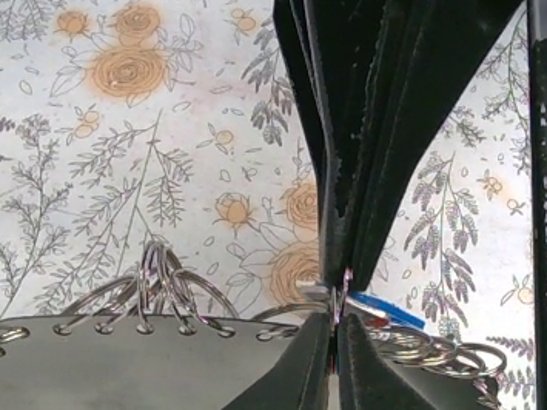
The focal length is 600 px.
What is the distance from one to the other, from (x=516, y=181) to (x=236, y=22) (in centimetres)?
19.5

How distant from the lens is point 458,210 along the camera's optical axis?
0.982 feet

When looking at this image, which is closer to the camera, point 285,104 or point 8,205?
point 8,205

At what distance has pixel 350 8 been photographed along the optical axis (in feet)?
0.345

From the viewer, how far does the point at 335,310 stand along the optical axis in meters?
0.144

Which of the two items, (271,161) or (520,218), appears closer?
(520,218)

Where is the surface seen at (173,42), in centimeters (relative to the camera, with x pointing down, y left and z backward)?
(-9.7, 5.9, -37.6)

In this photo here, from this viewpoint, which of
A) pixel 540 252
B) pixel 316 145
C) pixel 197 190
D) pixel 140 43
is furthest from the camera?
pixel 140 43

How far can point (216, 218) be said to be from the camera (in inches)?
12.05

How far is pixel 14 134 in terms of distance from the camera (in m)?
0.343

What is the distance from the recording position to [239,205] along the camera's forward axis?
309 millimetres

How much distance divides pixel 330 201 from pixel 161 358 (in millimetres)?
64

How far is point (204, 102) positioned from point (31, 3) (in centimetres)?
13.9

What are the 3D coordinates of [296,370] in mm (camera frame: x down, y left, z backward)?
(29, -4, -104)

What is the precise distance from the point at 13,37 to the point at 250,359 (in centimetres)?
30.5

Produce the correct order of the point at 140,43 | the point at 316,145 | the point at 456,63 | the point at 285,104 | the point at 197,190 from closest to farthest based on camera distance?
the point at 456,63 < the point at 316,145 < the point at 197,190 < the point at 285,104 < the point at 140,43

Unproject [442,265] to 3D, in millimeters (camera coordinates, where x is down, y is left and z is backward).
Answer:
(29, -82, -283)

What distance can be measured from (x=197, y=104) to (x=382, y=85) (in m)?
0.243

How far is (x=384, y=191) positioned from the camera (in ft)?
0.421

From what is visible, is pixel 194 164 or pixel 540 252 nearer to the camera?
pixel 540 252

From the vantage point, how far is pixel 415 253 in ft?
0.943

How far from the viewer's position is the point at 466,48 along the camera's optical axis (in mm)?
108

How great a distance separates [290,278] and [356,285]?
0.462 feet
